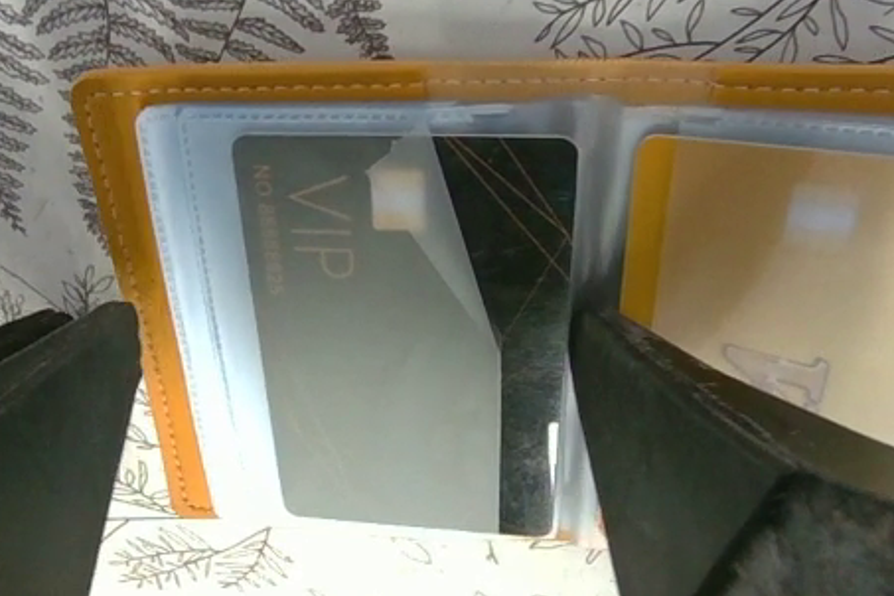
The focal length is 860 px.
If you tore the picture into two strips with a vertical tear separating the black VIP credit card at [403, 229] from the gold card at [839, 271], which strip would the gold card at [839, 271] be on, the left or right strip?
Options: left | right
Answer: right
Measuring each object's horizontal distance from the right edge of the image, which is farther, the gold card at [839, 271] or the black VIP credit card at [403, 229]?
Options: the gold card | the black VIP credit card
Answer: the black VIP credit card
